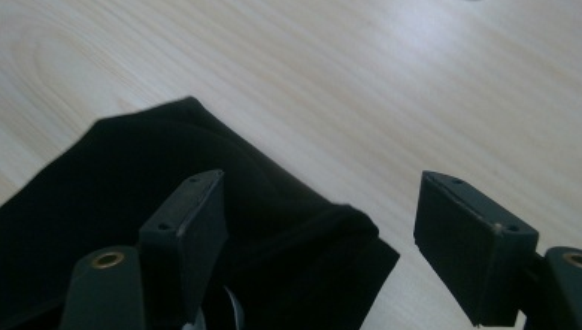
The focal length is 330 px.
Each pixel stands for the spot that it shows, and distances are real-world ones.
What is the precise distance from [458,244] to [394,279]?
107mm

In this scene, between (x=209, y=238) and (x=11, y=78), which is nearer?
(x=209, y=238)

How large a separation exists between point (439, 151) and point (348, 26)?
4.39 inches

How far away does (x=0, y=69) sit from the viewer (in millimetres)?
199

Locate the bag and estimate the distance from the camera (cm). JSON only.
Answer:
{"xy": [87, 215], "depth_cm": 17.2}

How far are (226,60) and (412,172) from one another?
0.141 meters

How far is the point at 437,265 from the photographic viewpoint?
0.088 meters

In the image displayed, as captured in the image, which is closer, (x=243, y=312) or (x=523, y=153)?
(x=243, y=312)

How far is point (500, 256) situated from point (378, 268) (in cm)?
11.5

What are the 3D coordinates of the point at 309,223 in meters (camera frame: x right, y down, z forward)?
(0.010, 0.032, 0.176)

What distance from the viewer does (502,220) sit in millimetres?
70

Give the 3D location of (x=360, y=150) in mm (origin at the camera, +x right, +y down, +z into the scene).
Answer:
(43, -9, 202)

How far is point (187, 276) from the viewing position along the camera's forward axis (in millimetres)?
70

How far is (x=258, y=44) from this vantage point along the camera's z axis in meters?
0.224

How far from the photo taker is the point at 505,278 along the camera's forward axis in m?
0.069

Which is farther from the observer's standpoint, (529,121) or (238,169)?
(529,121)

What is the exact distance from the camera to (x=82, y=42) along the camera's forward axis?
0.693 ft

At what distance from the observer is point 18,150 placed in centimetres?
18.2
